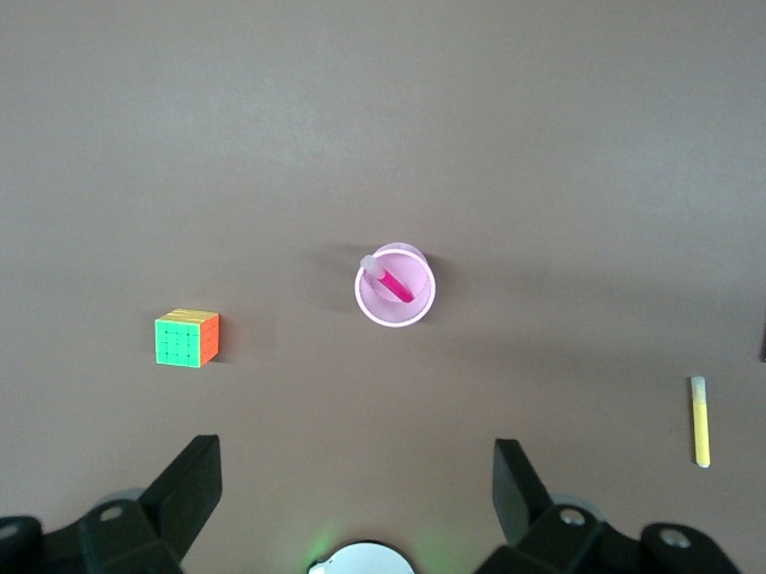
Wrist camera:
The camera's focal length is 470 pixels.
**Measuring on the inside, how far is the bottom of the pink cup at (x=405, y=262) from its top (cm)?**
8

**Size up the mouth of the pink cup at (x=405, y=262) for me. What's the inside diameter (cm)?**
8

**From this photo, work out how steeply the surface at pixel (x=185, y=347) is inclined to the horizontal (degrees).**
0

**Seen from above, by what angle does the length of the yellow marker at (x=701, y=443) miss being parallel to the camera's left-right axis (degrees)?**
81

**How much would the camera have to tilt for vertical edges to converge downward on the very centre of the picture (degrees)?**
12

